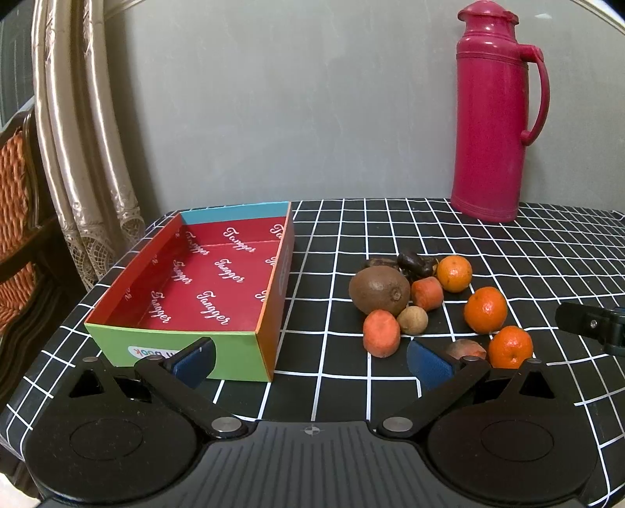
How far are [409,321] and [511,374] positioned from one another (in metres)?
0.161

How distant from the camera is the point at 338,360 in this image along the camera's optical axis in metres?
0.229

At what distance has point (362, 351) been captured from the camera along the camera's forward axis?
23.5 centimetres

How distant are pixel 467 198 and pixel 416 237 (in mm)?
139

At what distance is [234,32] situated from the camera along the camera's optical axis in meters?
0.401

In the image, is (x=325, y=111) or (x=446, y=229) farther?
(x=325, y=111)

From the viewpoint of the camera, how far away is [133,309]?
26.8cm

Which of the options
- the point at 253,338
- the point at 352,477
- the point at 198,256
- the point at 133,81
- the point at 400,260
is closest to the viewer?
the point at 352,477

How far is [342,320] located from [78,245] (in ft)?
2.012

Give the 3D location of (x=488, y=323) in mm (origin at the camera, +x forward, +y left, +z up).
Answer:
(214, -152, -47)

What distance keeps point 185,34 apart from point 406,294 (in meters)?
0.619

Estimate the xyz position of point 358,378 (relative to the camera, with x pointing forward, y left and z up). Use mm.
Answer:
(212, -36, -85)

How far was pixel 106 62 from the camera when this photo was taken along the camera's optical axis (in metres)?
0.377

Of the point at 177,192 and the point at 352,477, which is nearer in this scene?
the point at 352,477

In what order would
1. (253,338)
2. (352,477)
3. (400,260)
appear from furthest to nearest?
(400,260), (253,338), (352,477)

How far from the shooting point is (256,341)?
18.3cm

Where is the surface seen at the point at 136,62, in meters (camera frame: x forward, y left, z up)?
(0.431, 0.390, 0.457)

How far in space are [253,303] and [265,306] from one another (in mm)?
92

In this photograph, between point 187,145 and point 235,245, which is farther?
point 187,145

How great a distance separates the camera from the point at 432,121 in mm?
454

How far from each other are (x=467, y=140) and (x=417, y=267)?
0.269 m

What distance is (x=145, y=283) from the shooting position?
11.67 inches

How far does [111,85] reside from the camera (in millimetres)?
457
